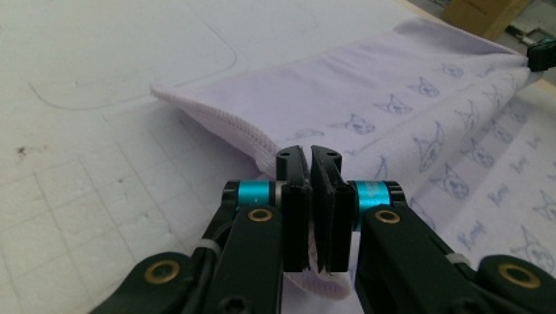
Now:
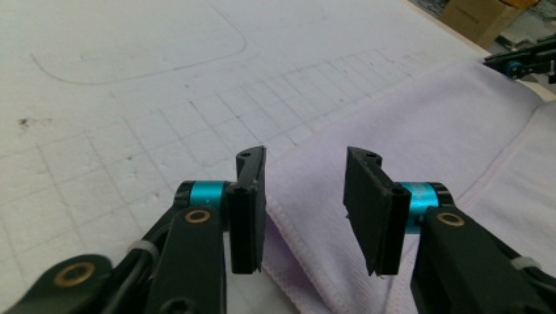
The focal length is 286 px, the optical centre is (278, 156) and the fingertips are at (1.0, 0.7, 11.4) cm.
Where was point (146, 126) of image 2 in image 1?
[137, 148]
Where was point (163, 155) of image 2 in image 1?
[152, 176]
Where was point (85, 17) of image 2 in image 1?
[81, 43]
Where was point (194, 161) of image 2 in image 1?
[183, 181]
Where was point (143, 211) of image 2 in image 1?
[133, 232]
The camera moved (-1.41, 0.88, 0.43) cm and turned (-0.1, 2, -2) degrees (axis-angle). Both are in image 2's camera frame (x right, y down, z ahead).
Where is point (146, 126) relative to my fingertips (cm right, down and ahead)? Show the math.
Match in image 1: (137, 148)
Lens distortion: small
Corrected for the turn = (137, 148) rotated by (0.1, -2, 2) degrees = (125, 142)
Parallax in x = 125 - 146 = -21 px
Pixels from centre = 125 - 278 = -153 px
Depth = (focal length * move right - pixels from centre * move ahead) / parallax = (286 * (-1.41) - (-153) * 0.43) / (-21) = (-403.26 - (-65.79)) / (-21) = -337.47 / (-21) = 16.1 cm
Right of the camera = (x - centre x) * depth / focal length = (146 - 278) * 16.1 / 286 = -7.4 cm
Down from the camera = (y - centre y) * depth / focal length = (126 - 156) * 16.1 / 286 = -1.7 cm
Offset = (right, down, depth) - fingertips = (-7.4, -1.7, 16.1) - (1.0, 0.7, 11.4) = (-8.4, -2.4, 4.7) cm
If I closed now, would that point be between the fingertips? no
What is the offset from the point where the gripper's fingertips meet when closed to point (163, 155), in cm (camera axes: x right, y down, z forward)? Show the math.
Match in image 1: (152, 176)
Lens distortion: small
Corrected for the turn = (152, 176) rotated by (0.1, -2, 2) degrees = (139, 171)
Parallax in x = 139 - 163 = -24 px
Pixels from centre = 139 - 278 = -139 px
Depth = (focal length * move right - pixels from centre * move ahead) / parallax = (286 * (-1.41) - (-139) * 0.43) / (-24) = (-403.26 - (-59.77)) / (-24) = -343.49 / (-24) = 14.3 cm
Right of the camera = (x - centre x) * depth / focal length = (163 - 278) * 14.3 / 286 = -5.8 cm
Down from the camera = (y - centre y) * depth / focal length = (155 - 156) * 14.3 / 286 = -0.1 cm
Offset = (right, down, depth) - fingertips = (-5.8, -0.1, 14.3) - (1.0, 0.7, 11.4) = (-6.8, -0.8, 2.9) cm
If I closed now, would that point be between the fingertips? no
